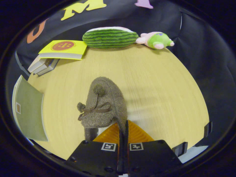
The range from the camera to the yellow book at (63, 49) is 10.7 inches.
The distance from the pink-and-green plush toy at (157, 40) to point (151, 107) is 13.1 inches.
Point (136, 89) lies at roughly 9.4 inches from the camera.
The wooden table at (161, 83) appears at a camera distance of 9.7 inches.
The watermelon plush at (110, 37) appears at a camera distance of 10.9 inches.
